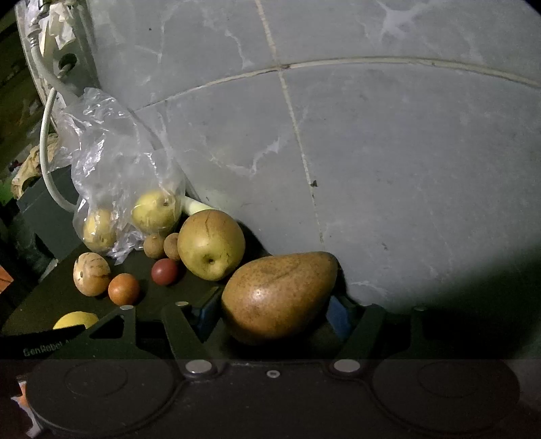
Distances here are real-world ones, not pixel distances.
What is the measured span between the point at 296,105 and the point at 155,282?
0.211 meters

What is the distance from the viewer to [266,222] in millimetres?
189

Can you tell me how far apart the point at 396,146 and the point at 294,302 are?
79 mm

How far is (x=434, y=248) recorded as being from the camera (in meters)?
0.084

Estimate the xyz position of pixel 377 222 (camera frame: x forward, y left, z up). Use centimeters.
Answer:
(10.1, -4.4, 0.4)

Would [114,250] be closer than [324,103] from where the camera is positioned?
No

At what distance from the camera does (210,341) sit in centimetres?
15.9

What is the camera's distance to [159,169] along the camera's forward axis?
0.840 ft

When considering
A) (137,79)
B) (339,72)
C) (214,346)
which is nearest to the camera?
(339,72)

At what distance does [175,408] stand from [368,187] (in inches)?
3.75

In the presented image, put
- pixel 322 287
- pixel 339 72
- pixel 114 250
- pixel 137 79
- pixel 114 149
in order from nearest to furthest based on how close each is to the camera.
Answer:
1. pixel 339 72
2. pixel 322 287
3. pixel 137 79
4. pixel 114 149
5. pixel 114 250

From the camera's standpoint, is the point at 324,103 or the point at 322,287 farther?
the point at 322,287

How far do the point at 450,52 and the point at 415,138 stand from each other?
0.031 m

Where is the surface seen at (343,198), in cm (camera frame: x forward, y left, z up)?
(10.9, -3.1, 1.4)

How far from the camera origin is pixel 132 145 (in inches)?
9.24

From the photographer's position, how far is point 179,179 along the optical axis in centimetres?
26.8

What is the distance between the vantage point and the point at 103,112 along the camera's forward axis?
0.250 m

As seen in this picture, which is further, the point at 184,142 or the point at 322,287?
the point at 184,142

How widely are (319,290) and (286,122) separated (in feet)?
0.262

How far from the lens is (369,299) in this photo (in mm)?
144

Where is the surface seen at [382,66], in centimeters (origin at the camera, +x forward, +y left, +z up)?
(5.7, -3.1, 4.8)

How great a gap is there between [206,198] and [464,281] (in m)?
0.249

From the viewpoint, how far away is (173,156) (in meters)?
0.260
